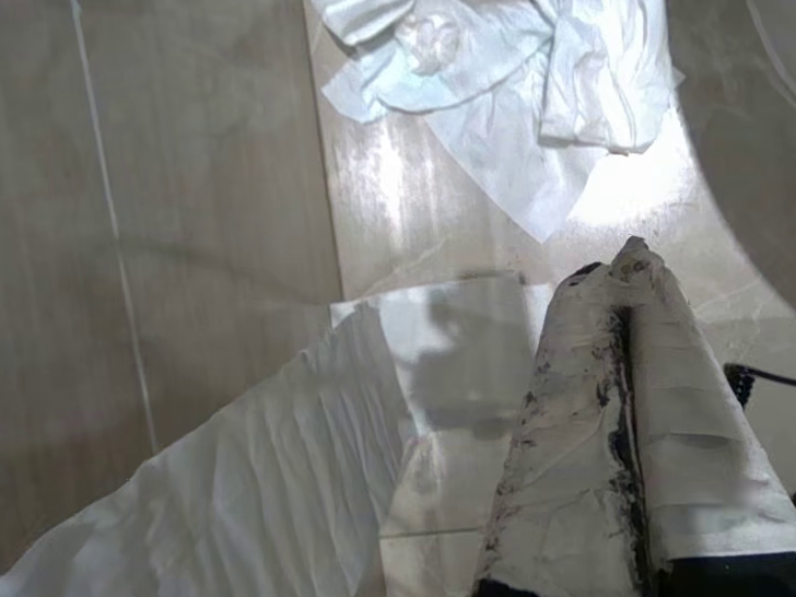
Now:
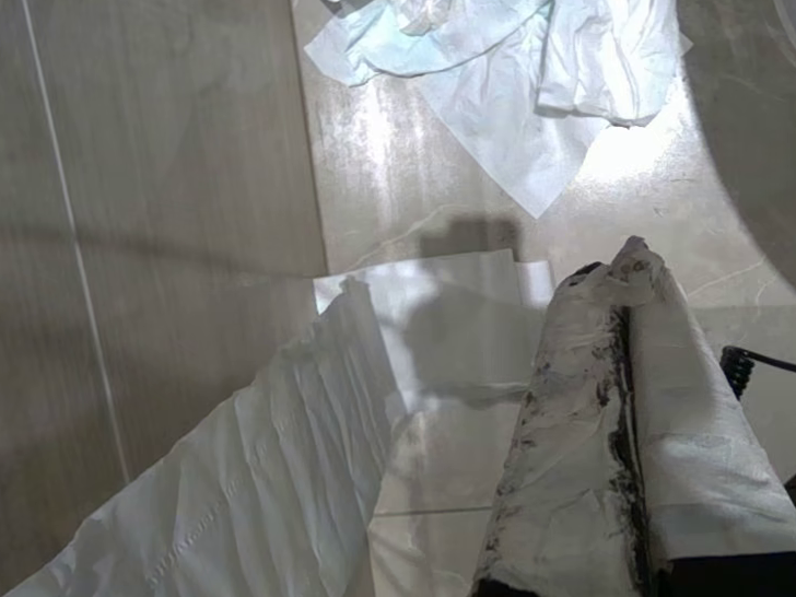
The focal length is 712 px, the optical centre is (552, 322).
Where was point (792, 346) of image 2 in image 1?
[791, 362]
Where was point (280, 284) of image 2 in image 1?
[299, 310]
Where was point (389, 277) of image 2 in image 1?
[400, 302]
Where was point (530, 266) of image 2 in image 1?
[536, 288]
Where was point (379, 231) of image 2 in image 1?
[392, 258]
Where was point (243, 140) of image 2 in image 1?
[266, 172]
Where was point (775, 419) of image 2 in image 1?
[778, 436]
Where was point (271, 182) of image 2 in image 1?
[291, 211]
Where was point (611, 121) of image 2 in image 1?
[610, 149]
